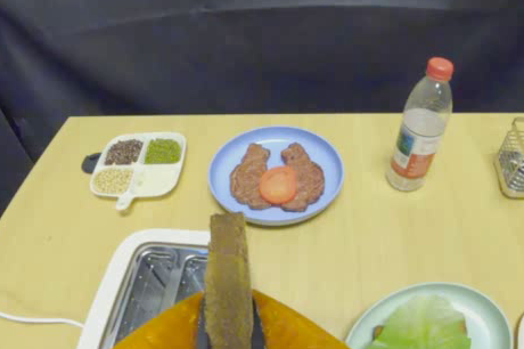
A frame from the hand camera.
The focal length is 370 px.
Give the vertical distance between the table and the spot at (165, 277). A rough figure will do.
13 cm

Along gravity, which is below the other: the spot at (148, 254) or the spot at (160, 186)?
the spot at (160, 186)

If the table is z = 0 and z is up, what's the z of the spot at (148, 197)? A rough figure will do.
0 cm

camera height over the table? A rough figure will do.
43 cm

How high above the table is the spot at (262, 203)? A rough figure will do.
2 cm

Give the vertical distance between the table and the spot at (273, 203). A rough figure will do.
2 cm

